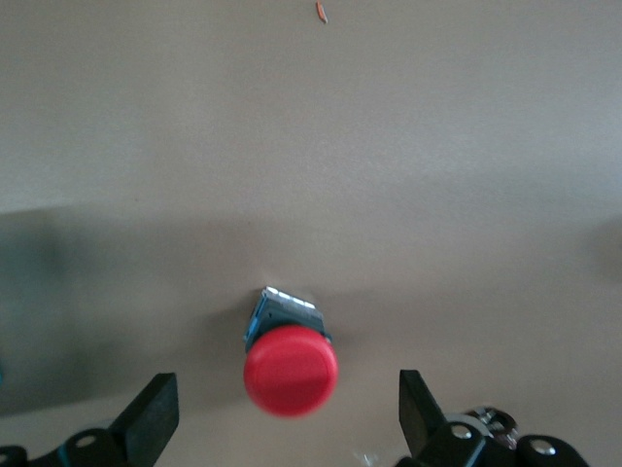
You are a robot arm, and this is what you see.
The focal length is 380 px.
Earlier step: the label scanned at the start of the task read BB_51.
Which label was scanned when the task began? It was BB_51.
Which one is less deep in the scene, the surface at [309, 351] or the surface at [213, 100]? the surface at [309, 351]
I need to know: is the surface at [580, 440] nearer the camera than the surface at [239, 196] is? no
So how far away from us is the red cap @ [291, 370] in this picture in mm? 156mm
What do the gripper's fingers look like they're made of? They look like they're made of black plastic with some metal screws.
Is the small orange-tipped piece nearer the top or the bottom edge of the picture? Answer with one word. Top
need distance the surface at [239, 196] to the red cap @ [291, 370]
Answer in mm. 102mm
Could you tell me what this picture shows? A rounded red object attached to a dark, shiny piece sits on a plain greyish surface between two black gripper fingers, with a tiny orange and grey object near the top.
